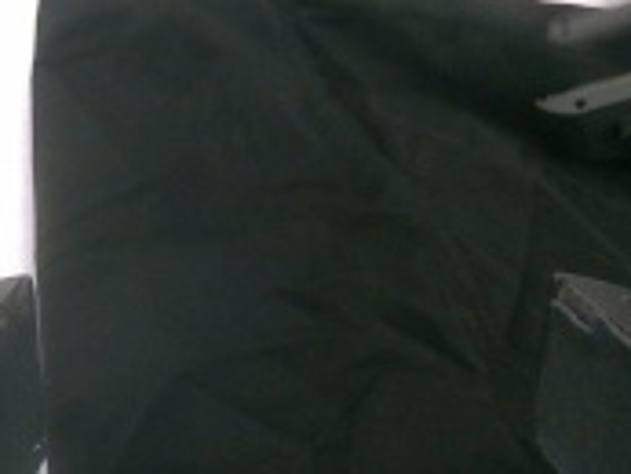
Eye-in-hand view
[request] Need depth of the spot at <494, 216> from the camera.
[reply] Approx. 22.7 centimetres
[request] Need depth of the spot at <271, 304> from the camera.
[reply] Approx. 18.7 centimetres
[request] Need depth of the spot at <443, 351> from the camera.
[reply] Approx. 19.8 centimetres
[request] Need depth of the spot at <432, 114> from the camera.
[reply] Approx. 24.0 centimetres
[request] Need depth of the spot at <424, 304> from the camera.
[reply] Approx. 20.3 centimetres
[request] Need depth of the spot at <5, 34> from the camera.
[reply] Approx. 21.0 centimetres
